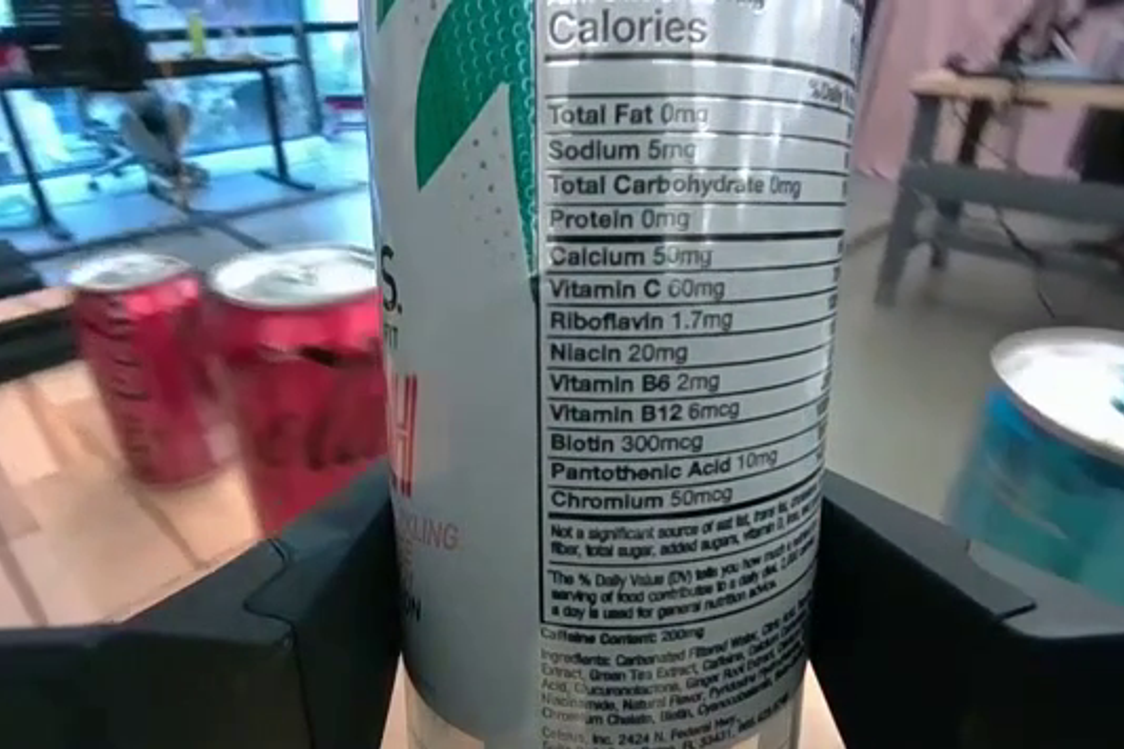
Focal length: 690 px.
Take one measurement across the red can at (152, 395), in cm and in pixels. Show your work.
Physical size: about 12.9 cm
Edges: (127, 252), (168, 484)
Size in the image = sqrt((168 - 127)^2 + (484 - 252)^2) = 236 px
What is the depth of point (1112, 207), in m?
1.750
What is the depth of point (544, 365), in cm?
6.6
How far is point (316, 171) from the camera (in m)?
3.982
